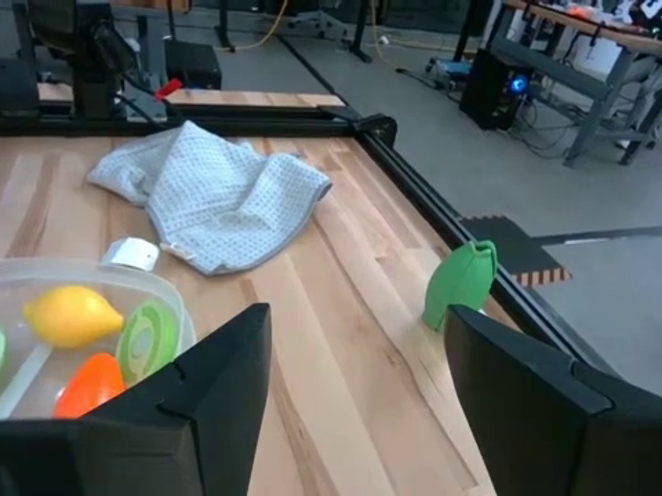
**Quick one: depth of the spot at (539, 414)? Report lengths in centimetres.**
It's roughly 7.1 centimetres from the lens.

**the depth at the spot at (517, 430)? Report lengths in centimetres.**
7.7 centimetres, roughly.

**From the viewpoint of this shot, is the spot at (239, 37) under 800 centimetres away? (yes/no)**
yes

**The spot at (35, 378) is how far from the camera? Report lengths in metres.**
I'd say 0.288 metres.

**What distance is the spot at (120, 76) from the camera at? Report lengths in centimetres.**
The spot at (120, 76) sits about 56.5 centimetres away.

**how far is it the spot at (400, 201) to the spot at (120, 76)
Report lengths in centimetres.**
Around 38.9 centimetres.

